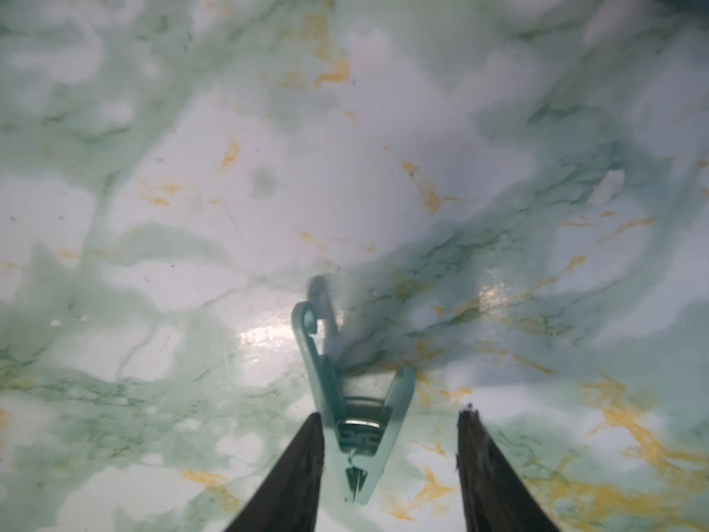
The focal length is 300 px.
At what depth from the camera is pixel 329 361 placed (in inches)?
4.37

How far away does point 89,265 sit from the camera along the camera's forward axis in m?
0.11

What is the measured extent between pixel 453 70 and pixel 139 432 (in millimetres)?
172

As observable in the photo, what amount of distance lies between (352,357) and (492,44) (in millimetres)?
100

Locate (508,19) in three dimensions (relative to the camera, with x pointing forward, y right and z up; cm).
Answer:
(7.3, 4.0, 6.0)

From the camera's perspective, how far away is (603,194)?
0.08 m

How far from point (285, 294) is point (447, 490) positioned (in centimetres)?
10.2

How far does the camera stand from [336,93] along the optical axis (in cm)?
8.4

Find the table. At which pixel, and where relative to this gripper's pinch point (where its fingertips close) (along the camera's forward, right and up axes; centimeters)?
(170, 184), offset (0.4, -6.8, 7.3)

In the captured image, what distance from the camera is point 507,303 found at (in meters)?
0.10

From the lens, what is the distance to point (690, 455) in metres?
0.10

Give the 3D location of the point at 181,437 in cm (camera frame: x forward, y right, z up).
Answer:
(13.2, -7.1, -6.7)

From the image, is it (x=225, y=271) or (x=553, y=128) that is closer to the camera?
(x=553, y=128)

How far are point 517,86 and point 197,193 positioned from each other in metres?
0.10

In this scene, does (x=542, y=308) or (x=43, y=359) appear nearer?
(x=542, y=308)

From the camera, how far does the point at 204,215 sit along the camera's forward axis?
0.10m

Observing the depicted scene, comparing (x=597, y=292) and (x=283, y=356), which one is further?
(x=283, y=356)

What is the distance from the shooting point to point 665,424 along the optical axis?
10.0 cm

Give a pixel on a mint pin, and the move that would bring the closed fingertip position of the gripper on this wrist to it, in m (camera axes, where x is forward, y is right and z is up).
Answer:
(354, 442), offset (0.017, -0.009, -0.013)
